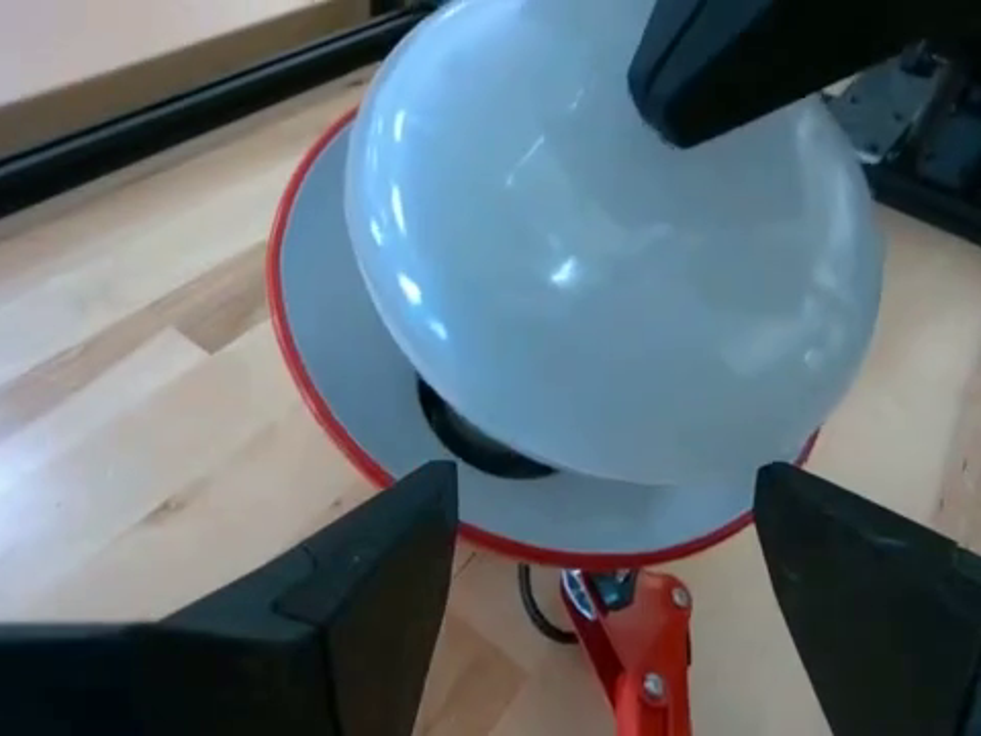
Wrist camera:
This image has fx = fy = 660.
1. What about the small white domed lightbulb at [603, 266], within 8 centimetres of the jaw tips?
Yes
